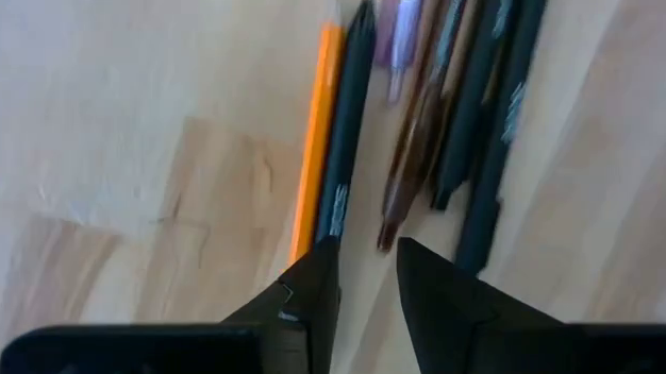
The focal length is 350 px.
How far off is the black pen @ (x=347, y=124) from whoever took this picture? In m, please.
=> ~0.122 meters
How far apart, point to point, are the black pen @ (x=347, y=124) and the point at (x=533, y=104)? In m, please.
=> ~0.076 meters
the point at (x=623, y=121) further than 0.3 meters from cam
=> no
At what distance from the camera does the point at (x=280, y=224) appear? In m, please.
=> ~0.132 meters
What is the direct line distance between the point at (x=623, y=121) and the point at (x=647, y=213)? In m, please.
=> ~0.044 meters
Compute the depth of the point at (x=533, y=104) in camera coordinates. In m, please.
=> ~0.135 meters
